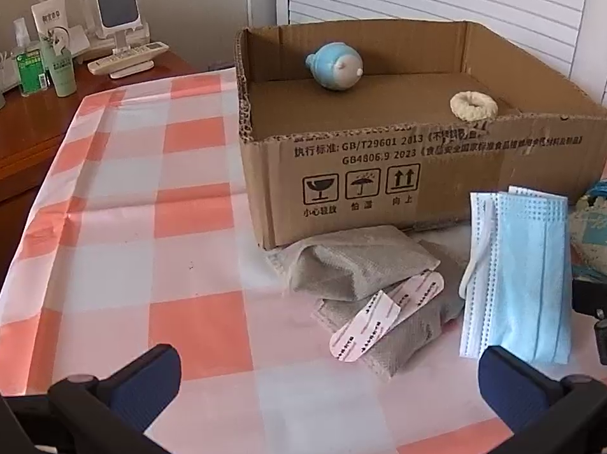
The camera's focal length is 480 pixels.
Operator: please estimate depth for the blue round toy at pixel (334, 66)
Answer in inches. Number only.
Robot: 16.4
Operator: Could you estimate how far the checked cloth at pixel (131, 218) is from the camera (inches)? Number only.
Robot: 12.5
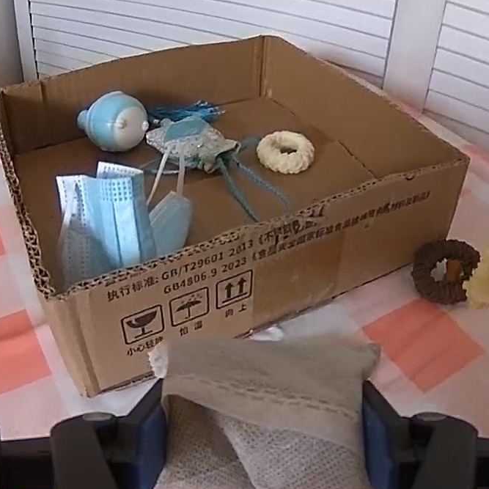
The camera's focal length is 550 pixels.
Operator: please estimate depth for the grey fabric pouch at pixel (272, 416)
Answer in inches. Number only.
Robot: 4.9
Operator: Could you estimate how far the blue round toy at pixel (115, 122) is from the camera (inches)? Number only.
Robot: 15.2
